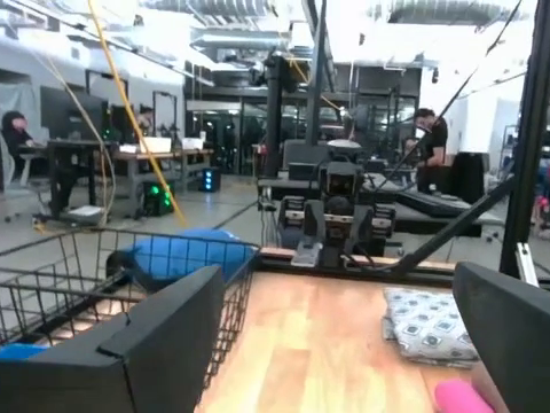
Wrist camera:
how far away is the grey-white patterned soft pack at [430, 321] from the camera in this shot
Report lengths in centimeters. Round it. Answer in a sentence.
The range from the camera to the grey-white patterned soft pack at [430, 321] is 48 centimeters.
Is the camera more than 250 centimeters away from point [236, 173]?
Yep
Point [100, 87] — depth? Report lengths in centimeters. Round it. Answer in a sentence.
In camera coordinates, point [100, 87] has a depth of 528 centimeters.
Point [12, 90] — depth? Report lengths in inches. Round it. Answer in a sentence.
The distance from the camera to point [12, 90] is 186 inches.
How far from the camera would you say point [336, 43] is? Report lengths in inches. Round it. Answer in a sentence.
Relative to the camera, point [336, 43] sits at a depth of 182 inches.
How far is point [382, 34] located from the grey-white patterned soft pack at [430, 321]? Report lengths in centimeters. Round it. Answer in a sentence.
The grey-white patterned soft pack at [430, 321] lies at a distance from point [382, 34] of about 487 centimeters.
